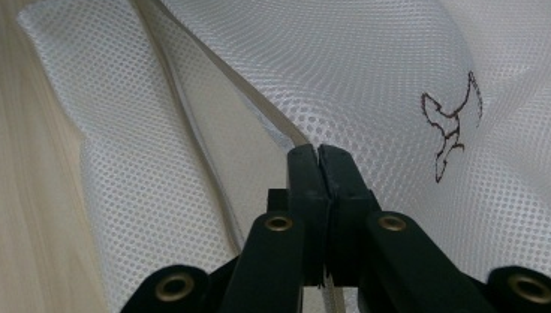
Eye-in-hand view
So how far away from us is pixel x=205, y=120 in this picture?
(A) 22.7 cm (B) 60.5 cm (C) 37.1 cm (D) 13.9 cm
A
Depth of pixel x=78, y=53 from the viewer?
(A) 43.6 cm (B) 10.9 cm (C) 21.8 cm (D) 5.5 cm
C
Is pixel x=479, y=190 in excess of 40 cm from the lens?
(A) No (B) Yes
A
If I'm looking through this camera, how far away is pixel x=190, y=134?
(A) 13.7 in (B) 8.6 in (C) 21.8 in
B
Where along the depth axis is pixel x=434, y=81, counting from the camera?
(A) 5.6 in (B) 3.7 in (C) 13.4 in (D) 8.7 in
D
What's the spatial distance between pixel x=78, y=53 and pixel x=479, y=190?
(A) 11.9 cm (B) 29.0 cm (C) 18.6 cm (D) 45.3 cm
B
